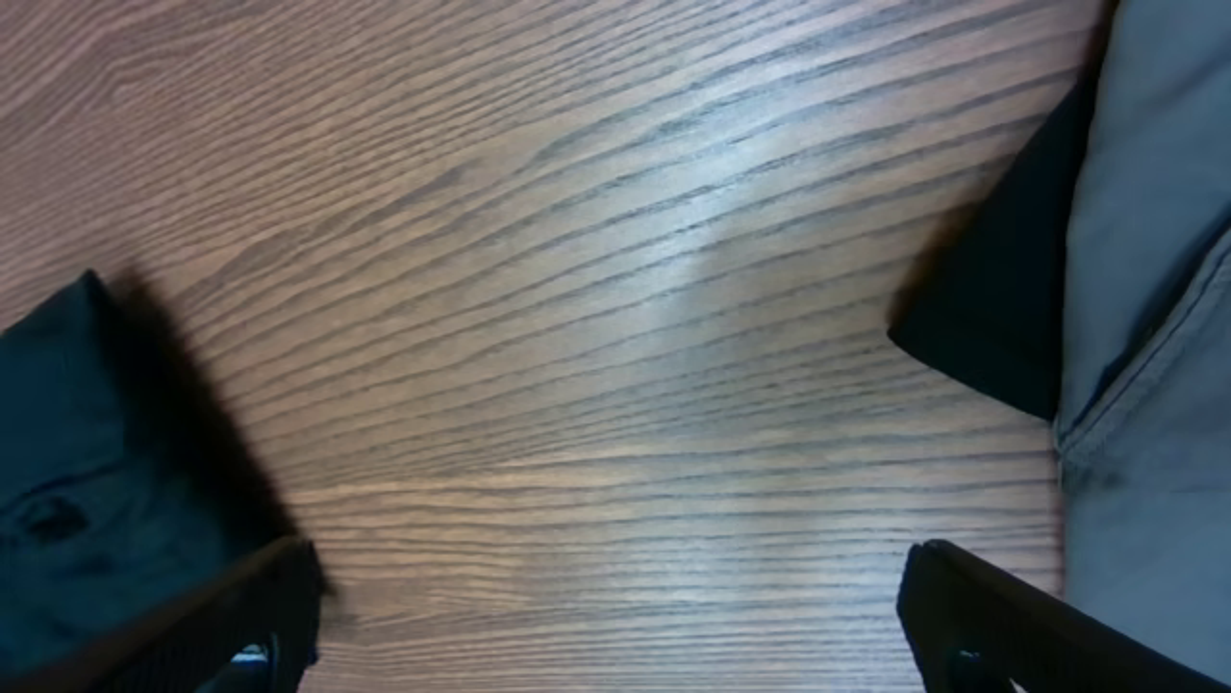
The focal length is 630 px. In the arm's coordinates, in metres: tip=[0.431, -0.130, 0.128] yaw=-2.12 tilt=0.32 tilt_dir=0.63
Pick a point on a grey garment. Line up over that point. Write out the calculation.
Grey garment: pixel (1155, 289)
Where the gripper would land: (727, 332)
Error right in the image: about 0.109 m
Error up in the image: about 0.028 m
Image right, in the arm's axes = (cos(yaw), sin(yaw)) = (cos(-2.12), sin(-2.12)) = (-0.522, -0.853)
Image up, in the arm's axes = (-sin(yaw), cos(yaw)) = (0.853, -0.522)
Move = error right * image right + error up * image up = 0.109 * (-0.522, -0.853) + 0.028 * (0.853, -0.522) = (-0.033, -0.108) m
Goal = tip + move = (0.431, -0.130) + (-0.033, -0.108) = (0.398, -0.238) m
Length of the move = sqrt((-0.033)^2 + (-0.108)^2) = 0.113 m
Lined up before moving (within 0.02 m)? 0.113 >= 0.02, so no
